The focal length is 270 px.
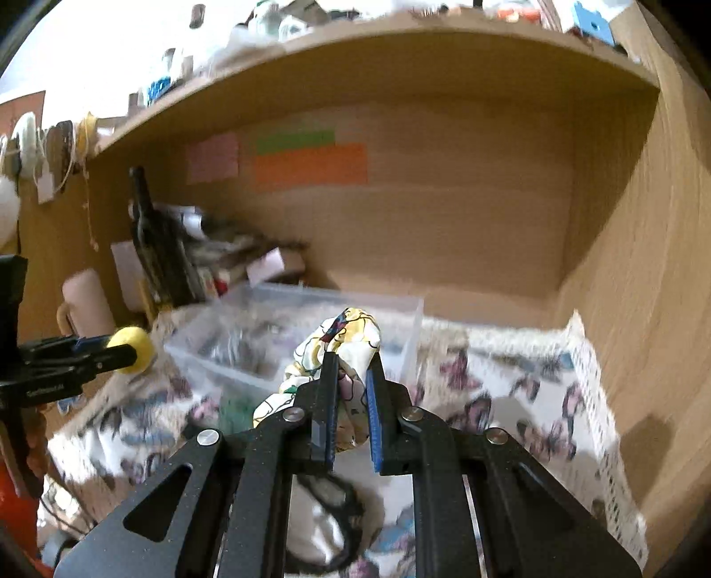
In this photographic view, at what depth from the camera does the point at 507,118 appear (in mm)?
257

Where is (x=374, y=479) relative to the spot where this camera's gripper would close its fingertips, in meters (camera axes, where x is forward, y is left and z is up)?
(0.070, -0.020, -0.124)

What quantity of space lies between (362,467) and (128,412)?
0.292 meters

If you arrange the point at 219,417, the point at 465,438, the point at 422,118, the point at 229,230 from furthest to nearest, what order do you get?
the point at 229,230 → the point at 422,118 → the point at 219,417 → the point at 465,438

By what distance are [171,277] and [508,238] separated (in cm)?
50.4

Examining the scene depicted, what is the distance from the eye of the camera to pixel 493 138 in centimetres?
28.0

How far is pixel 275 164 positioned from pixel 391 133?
0.620 ft

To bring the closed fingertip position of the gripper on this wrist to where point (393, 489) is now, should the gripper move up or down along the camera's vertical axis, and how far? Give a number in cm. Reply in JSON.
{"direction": "down", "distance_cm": 13.0}

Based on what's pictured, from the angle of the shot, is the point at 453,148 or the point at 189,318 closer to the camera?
the point at 453,148

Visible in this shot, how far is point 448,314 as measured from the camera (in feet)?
1.412

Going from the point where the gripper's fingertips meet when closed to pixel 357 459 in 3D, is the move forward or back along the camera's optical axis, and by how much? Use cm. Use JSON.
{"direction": "forward", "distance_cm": 8.9}

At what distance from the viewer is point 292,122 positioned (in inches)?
13.74

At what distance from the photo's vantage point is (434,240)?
1.246 ft

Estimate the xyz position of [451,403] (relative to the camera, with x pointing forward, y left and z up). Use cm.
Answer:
(25.7, -10.6, -11.4)

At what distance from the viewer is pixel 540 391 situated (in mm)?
240

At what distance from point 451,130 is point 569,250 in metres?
0.238

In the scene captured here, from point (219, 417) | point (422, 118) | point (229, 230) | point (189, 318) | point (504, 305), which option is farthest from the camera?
point (229, 230)

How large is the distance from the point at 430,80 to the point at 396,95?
0.303 feet

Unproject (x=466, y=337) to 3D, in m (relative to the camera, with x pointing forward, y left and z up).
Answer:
(0.337, -0.153, -0.057)

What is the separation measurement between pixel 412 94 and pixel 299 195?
0.755ft

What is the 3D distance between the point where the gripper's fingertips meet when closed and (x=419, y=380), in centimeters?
19.0

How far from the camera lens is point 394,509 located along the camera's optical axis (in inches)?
6.78

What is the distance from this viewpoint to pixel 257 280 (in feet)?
1.355

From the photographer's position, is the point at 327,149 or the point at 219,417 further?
the point at 327,149

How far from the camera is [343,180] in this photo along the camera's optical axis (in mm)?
377

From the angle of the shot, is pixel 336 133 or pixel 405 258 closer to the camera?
pixel 336 133

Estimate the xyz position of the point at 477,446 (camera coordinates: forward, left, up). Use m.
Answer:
(0.065, -0.037, -0.045)
